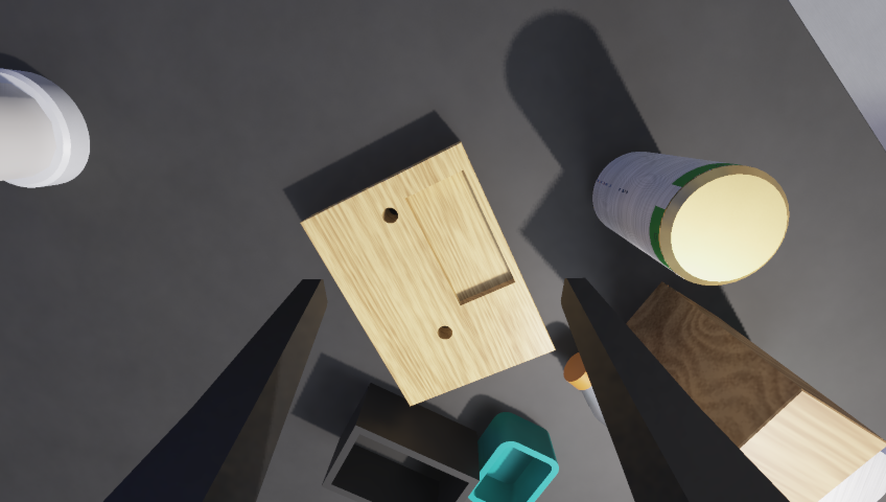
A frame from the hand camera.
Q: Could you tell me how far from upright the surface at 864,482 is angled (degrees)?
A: 90
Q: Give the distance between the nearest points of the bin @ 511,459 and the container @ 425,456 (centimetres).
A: 0.6
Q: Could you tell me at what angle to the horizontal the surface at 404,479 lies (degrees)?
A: 90
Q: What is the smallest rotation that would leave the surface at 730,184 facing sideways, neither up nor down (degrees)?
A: 90
